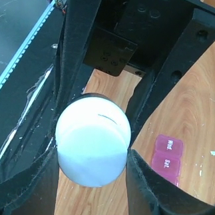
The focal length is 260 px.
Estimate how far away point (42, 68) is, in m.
0.422
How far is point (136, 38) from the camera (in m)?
0.196
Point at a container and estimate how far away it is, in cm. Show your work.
Position in the image: (167, 157)
Edge pixels: (153, 156), (180, 162)
Span in pixels = √((180 - 153)² + (162 - 156)²) = 28 px
Real span ≈ 4.0 cm
Depth = focal length × real span / span in pixels = 260 × 4.0 / 28 = 37.1 cm
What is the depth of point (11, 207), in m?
0.073
